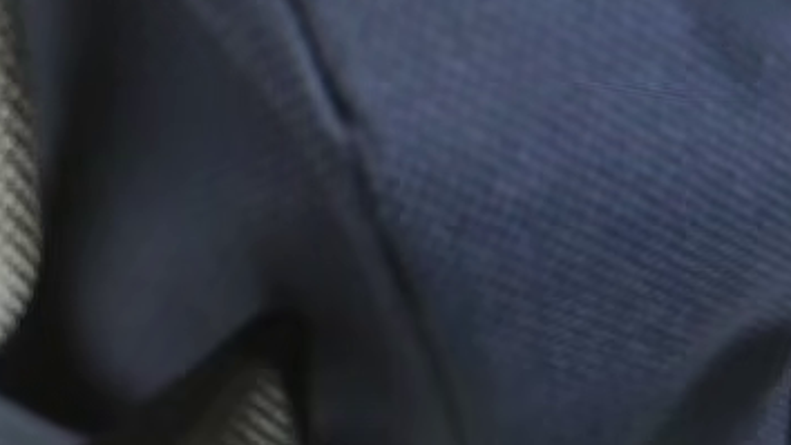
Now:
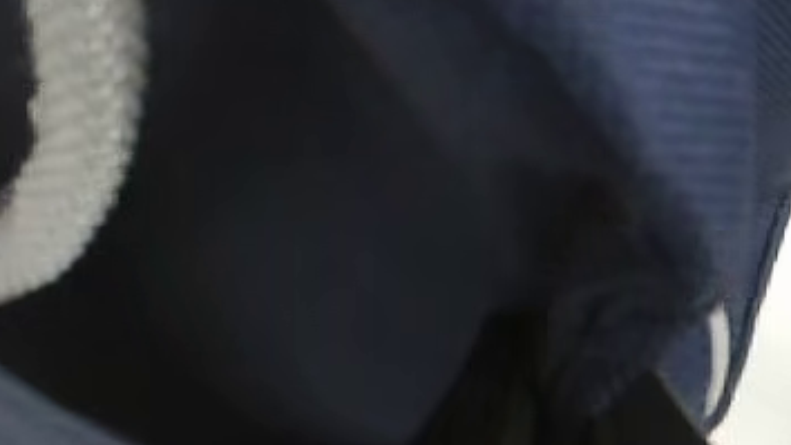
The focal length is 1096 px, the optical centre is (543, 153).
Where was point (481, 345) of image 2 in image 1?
on the gripper
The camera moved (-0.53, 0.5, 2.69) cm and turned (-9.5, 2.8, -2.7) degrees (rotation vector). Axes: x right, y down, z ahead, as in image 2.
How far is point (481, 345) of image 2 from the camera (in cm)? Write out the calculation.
Match in image 1: it moves with the camera, so can't triangulate
Estimated depth ≈ 10.9 cm
